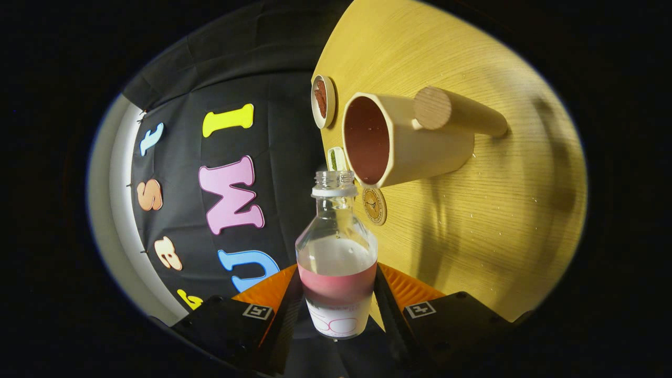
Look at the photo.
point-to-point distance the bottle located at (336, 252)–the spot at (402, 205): 22 cm
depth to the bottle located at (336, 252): 10 cm
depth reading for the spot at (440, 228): 22 cm
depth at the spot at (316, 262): 10 cm
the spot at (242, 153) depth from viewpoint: 66 cm
